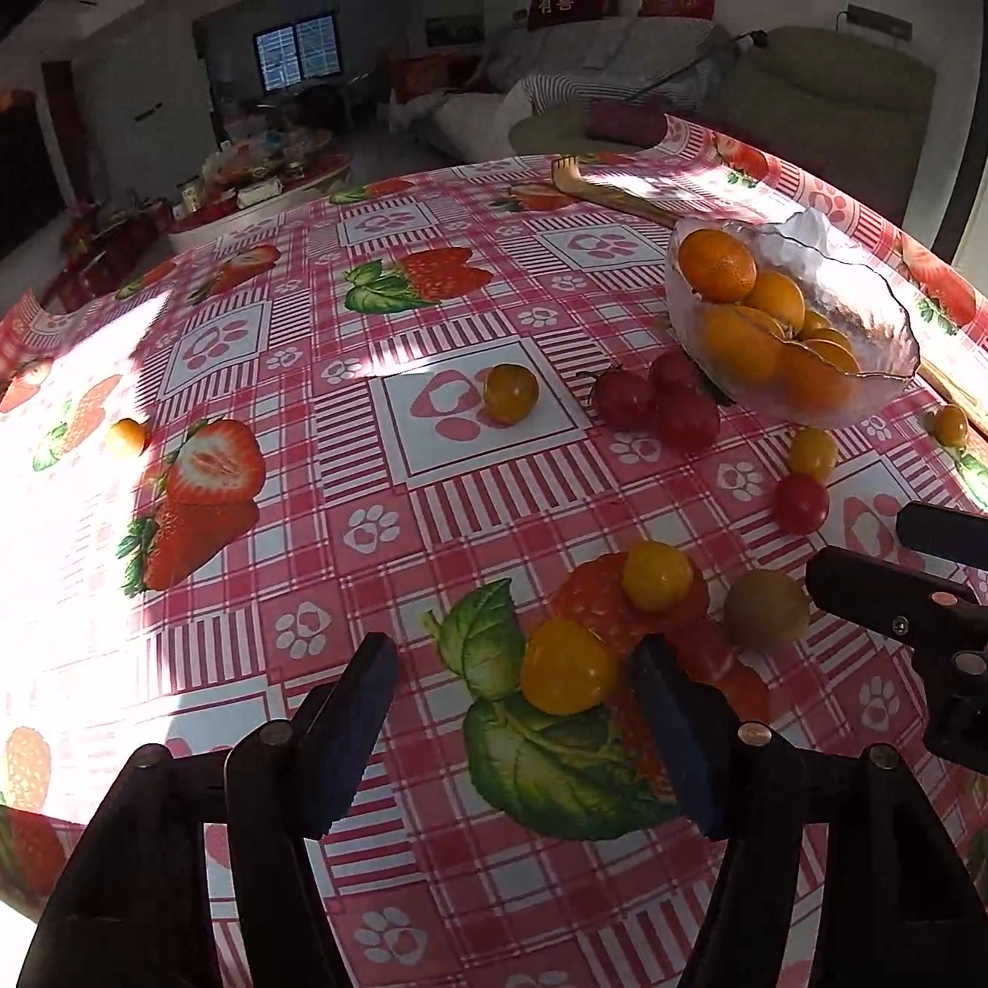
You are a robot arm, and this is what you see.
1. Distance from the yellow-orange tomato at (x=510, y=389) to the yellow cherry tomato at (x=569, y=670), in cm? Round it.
10
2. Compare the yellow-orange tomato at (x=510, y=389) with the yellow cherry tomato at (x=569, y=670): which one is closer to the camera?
yellow cherry tomato
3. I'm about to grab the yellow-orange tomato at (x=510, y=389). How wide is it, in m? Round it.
0.02
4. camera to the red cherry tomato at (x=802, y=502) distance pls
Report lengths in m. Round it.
0.13
